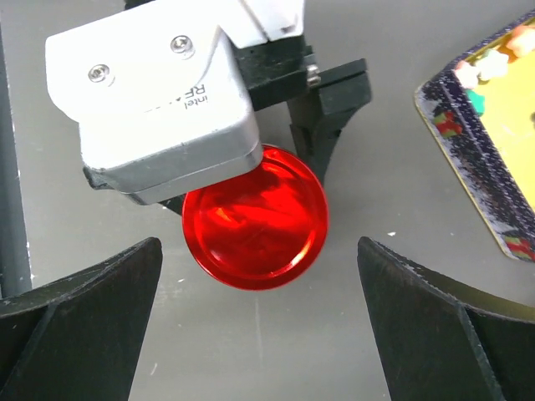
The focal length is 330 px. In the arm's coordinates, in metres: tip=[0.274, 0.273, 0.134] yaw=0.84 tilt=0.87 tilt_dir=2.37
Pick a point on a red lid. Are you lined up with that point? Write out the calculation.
Red lid: at (255, 225)
Where the gripper would land if lowered vertically: (259, 247)
Gap right in the image ≈ -0.002 m
Gap up in the image ≈ 0.010 m
Image right, in the arm's axes = (cos(yaw), sin(yaw)) = (cos(0.84), sin(0.84)) = (0.667, 0.745)
Image up, in the arm's axes = (-sin(yaw), cos(yaw)) = (-0.745, 0.667)
Move = gap right × image right + gap up × image up = -0.002 × (0.667, 0.745) + 0.010 × (-0.745, 0.667) = (-0.009, 0.005) m
Target = tip + move = (0.274, 0.273) + (-0.009, 0.005) = (0.265, 0.278) m
Length of the move = √((-0.009)² + 0.005²) = 0.010 m
Lined up (within 0.02 m)? 0.010 < 0.02, so yes
